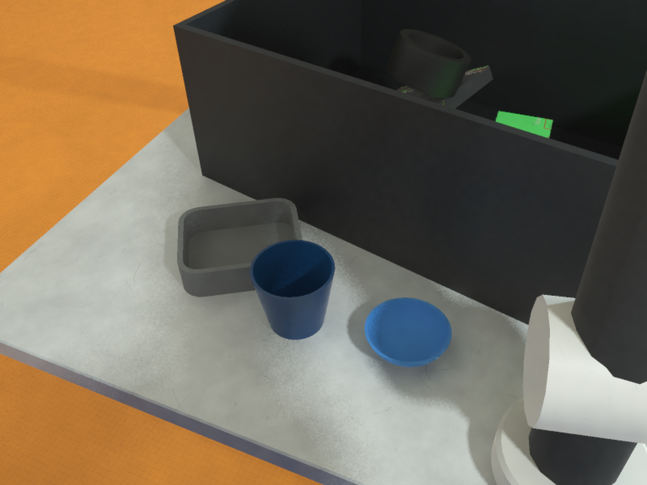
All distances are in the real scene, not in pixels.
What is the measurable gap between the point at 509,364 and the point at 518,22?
52.0 cm

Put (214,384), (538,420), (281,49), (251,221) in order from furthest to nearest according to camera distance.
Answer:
(281,49) → (251,221) → (214,384) → (538,420)

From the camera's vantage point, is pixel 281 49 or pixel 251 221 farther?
pixel 281 49

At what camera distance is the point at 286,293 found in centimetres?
70.9

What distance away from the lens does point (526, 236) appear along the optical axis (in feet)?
2.02

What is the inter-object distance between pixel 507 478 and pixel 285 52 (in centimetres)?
66.2

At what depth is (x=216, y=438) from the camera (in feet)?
2.02

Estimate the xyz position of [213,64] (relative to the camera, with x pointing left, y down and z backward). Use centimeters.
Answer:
(13.0, -21.1, -75.1)

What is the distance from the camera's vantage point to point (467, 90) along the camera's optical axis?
0.86 metres

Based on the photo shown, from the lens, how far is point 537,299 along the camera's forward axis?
48.0 centimetres

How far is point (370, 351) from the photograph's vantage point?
26.02 inches

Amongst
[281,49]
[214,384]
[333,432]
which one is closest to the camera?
[333,432]

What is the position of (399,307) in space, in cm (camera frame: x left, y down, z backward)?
(-8.2, 7.0, -67.9)

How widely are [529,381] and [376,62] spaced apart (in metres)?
0.75

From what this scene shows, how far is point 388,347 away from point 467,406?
0.329ft

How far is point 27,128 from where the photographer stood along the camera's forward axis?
240.9 centimetres

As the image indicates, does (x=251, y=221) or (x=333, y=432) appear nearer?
(x=333, y=432)

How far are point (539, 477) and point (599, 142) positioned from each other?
22.84 inches

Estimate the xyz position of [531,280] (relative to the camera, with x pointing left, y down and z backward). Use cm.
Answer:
(-21.1, 3.8, -64.2)

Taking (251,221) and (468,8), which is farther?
(468,8)

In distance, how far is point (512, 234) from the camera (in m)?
0.62

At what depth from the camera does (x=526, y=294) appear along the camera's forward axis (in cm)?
65.8

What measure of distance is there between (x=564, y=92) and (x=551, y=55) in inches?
2.29
